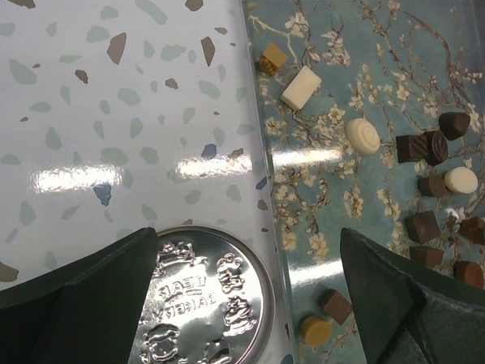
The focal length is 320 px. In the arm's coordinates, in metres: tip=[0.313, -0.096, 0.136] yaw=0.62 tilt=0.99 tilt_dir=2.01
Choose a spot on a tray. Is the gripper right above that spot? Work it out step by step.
Tray: pixel (401, 55)
Going straight down, the gripper lands at: (214, 228)
Gap right in the image ≈ 0.192 m
Gap up in the image ≈ 0.180 m
Image right, in the arm's axes = (cos(yaw), sin(yaw)) = (cos(0.62), sin(0.62)) = (0.814, 0.581)
Image up, in the arm's axes = (-sin(yaw), cos(yaw)) = (-0.581, 0.814)
Move = gap right × image right + gap up × image up = 0.192 × (0.814, 0.581) + 0.180 × (-0.581, 0.814) = (0.052, 0.258) m
Goal = tip + move = (0.313, -0.096) + (0.052, 0.258) = (0.365, 0.162) m
Length of the move = √(0.052² + 0.258²) = 0.263 m
Lined up (within 0.02 m)? 0.263 ≥ 0.02, so no
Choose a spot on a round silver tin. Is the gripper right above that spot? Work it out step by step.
Round silver tin: pixel (206, 321)
Going straight down, the gripper lands at: (214, 228)
Gap right in the image ≈ -0.002 m
Gap up in the image ≈ -0.076 m
Image right, in the arm's axes = (cos(yaw), sin(yaw)) = (cos(0.62), sin(0.62)) = (0.814, 0.581)
Image up, in the arm's axes = (-sin(yaw), cos(yaw)) = (-0.581, 0.814)
Move = gap right × image right + gap up × image up = -0.002 × (0.814, 0.581) + (-0.076) × (-0.581, 0.814) = (0.043, -0.063) m
Goal = tip + move = (0.313, -0.096) + (0.043, -0.063) = (0.356, -0.159) m
Length of the move = √(0.043² + (-0.063)²) = 0.076 m
Lined up (within 0.02 m)? 0.076 ≥ 0.02, so no
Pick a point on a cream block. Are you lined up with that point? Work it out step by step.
Cream block: pixel (302, 87)
Going straight down, the gripper lands at: (214, 228)
Gap right in the image ≈ 0.072 m
Gap up in the image ≈ 0.121 m
Image right, in the arm's axes = (cos(yaw), sin(yaw)) = (cos(0.62), sin(0.62)) = (0.814, 0.581)
Image up, in the arm's axes = (-sin(yaw), cos(yaw)) = (-0.581, 0.814)
Move = gap right × image right + gap up × image up = 0.072 × (0.814, 0.581) + 0.121 × (-0.581, 0.814) = (-0.012, 0.140) m
Goal = tip + move = (0.313, -0.096) + (-0.012, 0.140) = (0.301, 0.044) m
Length of the move = √((-0.012)² + 0.140²) = 0.141 m
Lined up (within 0.02 m)? 0.141 ≥ 0.02, so no
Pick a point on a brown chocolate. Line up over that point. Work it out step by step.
Brown chocolate: pixel (334, 304)
Going straight down, the gripper lands at: (214, 228)
Gap right in the image ≈ 0.103 m
Gap up in the image ≈ -0.065 m
Image right, in the arm's axes = (cos(yaw), sin(yaw)) = (cos(0.62), sin(0.62)) = (0.814, 0.581)
Image up, in the arm's axes = (-sin(yaw), cos(yaw)) = (-0.581, 0.814)
Move = gap right × image right + gap up × image up = 0.103 × (0.814, 0.581) + (-0.065) × (-0.581, 0.814) = (0.122, 0.007) m
Goal = tip + move = (0.313, -0.096) + (0.122, 0.007) = (0.435, -0.089) m
Length of the move = √(0.122² + 0.007²) = 0.122 m
Lined up before the move (within 0.02 m)? 0.122 ≥ 0.02, so no
